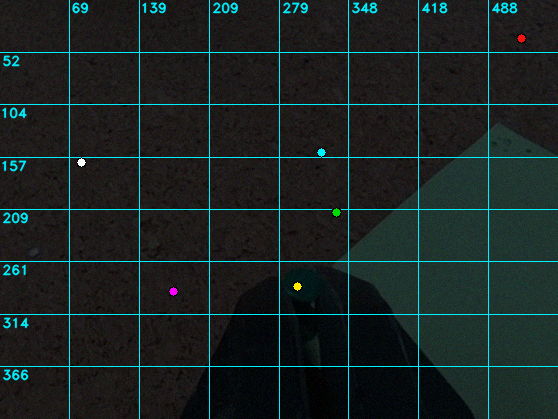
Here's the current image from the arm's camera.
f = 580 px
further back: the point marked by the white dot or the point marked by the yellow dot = the point marked by the white dot
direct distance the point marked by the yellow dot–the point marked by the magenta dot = 1.1 in
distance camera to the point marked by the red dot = 6.1 in
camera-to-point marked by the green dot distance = 4.7 in
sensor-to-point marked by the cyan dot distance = 5.1 in
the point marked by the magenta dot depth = 4.2 in
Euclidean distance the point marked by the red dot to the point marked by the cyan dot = 2.7 in
